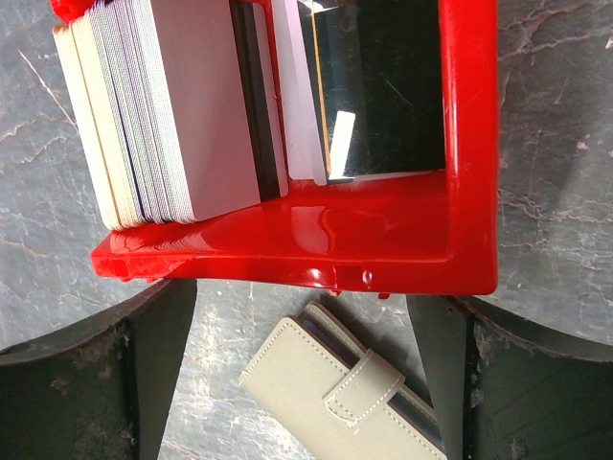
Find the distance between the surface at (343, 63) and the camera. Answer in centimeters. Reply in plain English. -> The surface at (343, 63) sits about 14.5 cm away.
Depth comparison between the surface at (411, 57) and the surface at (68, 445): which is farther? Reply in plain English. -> The surface at (411, 57) is more distant.
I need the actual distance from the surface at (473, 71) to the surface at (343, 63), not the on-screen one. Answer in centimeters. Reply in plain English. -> I'd say 8.0 cm.
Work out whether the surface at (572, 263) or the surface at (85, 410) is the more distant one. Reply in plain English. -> The surface at (572, 263) sits farther back.
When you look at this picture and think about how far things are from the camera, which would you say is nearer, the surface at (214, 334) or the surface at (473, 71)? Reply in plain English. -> The surface at (473, 71) is nearer the lens.
